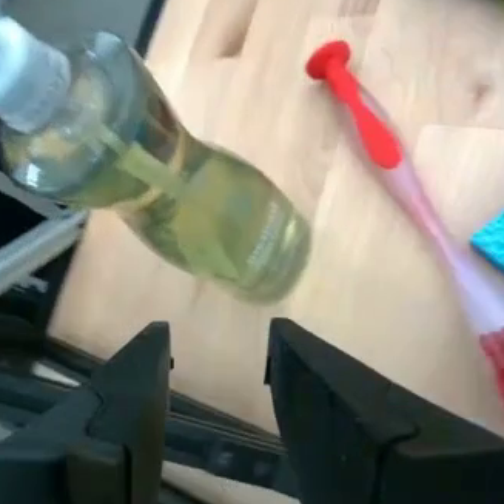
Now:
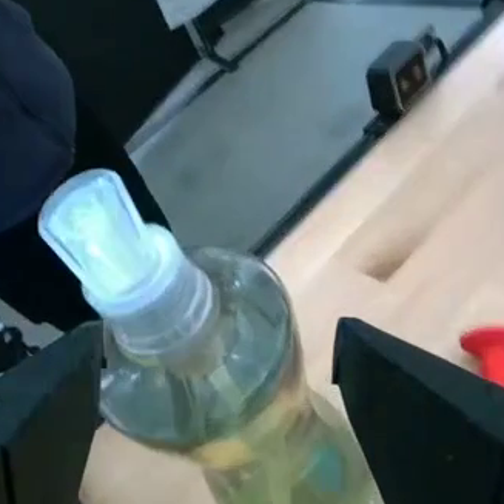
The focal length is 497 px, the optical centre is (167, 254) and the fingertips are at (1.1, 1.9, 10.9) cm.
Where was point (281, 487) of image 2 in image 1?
[202, 222]
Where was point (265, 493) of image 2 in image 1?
[190, 229]
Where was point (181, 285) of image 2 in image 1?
[37, 57]
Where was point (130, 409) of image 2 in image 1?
[43, 180]
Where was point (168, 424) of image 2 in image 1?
[72, 176]
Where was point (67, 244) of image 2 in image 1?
out of view
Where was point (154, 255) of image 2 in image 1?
[3, 40]
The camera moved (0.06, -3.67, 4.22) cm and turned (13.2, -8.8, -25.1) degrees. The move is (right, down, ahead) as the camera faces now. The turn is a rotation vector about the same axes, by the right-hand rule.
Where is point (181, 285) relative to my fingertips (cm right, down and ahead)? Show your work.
In image 1: (37, 57)
Lens distortion: small
Corrected for the turn = (37, 57) rotated by (-13.2, 8.8, 25.1) degrees = (184, 162)
Disparity in y = 162 - 285 = -123 px
Pixels from centre = 162 - 254 = -92 px
Depth = (focal length · move down - pixels from centre · move ahead) / disparity = (497 · (-3.67) - (-92) · 4.22) / (-123) = (-1823.99 - (-388.24)) / (-123) = -1435.75 / (-123) = 11.7 cm
Right of the camera = (x - centre x) · depth / focal length = (181 - 167) · 11.7 / 497 = 0.3 cm
Down from the camera = (y - centre y) · depth / focal length = (285 - 254) · 11.7 / 497 = 0.7 cm
From the fingertips = (right, down, depth) - fingertips = (0.3, 0.7, 11.7) - (1.1, 1.9, 10.9) = (-0.8, -1.2, 0.8) cm
Between the fingers? maybe
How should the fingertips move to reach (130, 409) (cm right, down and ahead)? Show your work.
In image 1: (43, 180)
Lens distortion: small
Corrected for the turn = (43, 180) rotated by (-13.2, 8.8, 25.1) degrees = (138, 264)
Disparity in y = 264 - 409 = -145 px
Pixels from centre = 264 - 254 = 10 px
Depth = (focal length · move down - pixels from centre · move ahead) / disparity = (497 · (-3.67) - 10 · 4.22) / (-145) = (-1823.99 - 42.2) / (-145) = -1866.19 / (-145) = 12.9 cm
Right of the camera = (x - centre x) · depth / focal length = (130 - 167) · 12.9 / 497 = -1.0 cm
Down from the camera = (y - centre y) · depth / focal length = (409 - 254) · 12.9 / 497 = 4.0 cm
From the fingertips = (right, down, depth) - fingertips = (-1.0, 4.0, 12.9) - (1.1, 1.9, 10.9) = (-2.1, 2.1, 2.0) cm
Between the fingers? no
